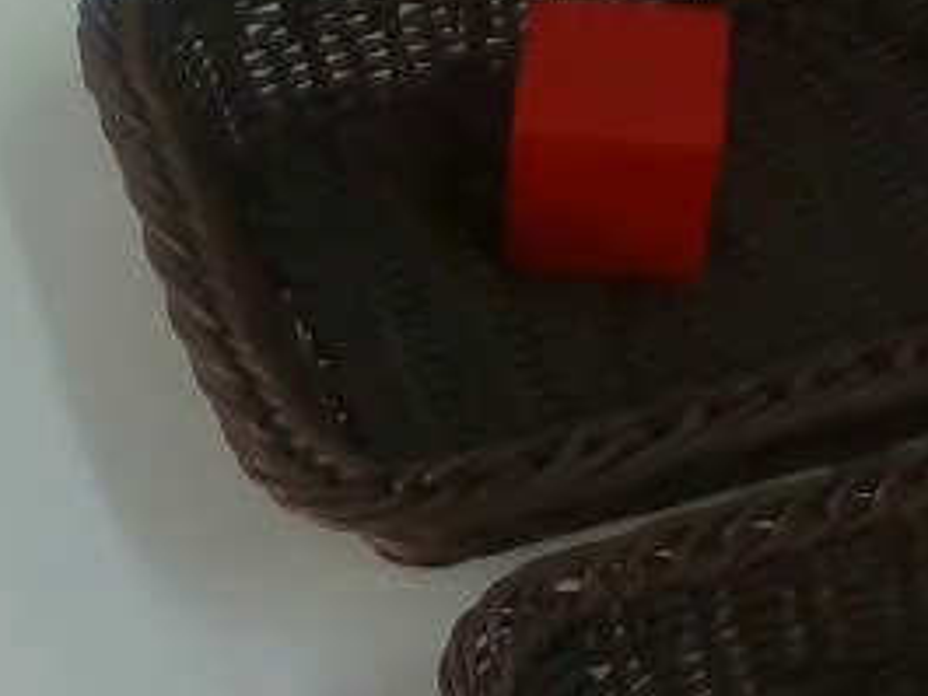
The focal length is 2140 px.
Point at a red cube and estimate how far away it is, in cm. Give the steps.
Pixel: (625, 85)
Edge pixels: (609, 273), (628, 5)
Size in pixels = √((628 - 609)² + (273 - 5)²) = 269 px
Real size ≈ 6.6 cm
Depth = focal length · real size / size in pixels = 2140 · 6.6 / 269 = 52.5 cm
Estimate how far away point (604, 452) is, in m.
0.45
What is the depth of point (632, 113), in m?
0.51
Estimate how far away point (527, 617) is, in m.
0.44
